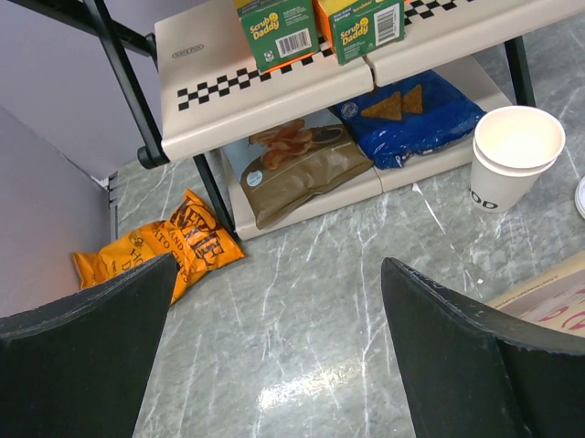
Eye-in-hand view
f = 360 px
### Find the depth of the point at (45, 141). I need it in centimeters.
61.3 centimeters

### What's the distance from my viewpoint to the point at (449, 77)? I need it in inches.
22.9 inches

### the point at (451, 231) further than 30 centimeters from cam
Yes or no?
Yes

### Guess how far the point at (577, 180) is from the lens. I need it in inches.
19.0 inches

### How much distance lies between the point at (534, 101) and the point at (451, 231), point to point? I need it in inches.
8.8 inches

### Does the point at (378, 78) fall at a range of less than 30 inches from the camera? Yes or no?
Yes

